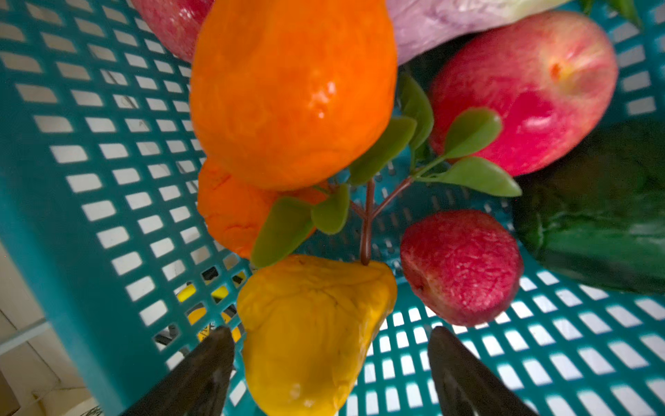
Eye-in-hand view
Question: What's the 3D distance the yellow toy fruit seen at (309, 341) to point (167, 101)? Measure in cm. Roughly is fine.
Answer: 14 centimetres

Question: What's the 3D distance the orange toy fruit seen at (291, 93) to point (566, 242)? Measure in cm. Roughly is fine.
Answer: 13 centimetres

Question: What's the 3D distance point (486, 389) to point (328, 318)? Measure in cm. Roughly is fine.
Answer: 5 centimetres

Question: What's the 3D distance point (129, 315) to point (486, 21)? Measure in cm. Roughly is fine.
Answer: 17 centimetres

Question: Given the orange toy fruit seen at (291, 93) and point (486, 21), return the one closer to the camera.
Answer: the orange toy fruit seen at (291, 93)

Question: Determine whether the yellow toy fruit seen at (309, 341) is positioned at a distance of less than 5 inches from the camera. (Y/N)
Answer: Y

